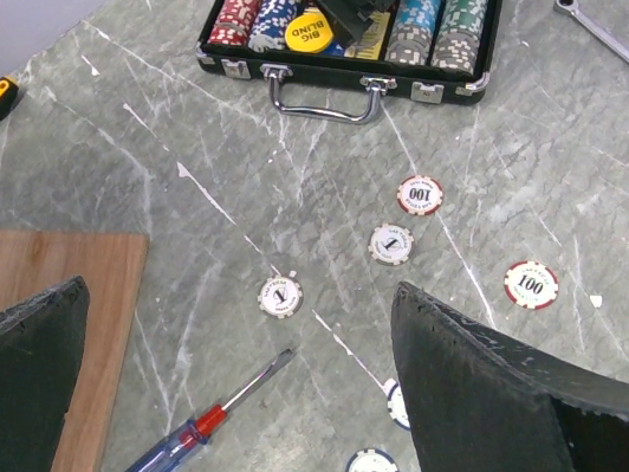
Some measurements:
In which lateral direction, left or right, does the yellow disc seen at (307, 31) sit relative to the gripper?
right
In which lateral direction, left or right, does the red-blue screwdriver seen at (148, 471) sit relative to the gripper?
left
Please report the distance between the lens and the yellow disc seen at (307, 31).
approximately 520 millimetres
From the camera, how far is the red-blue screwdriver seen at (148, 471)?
approximately 403 millimetres
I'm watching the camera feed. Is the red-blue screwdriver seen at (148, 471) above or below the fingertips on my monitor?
below
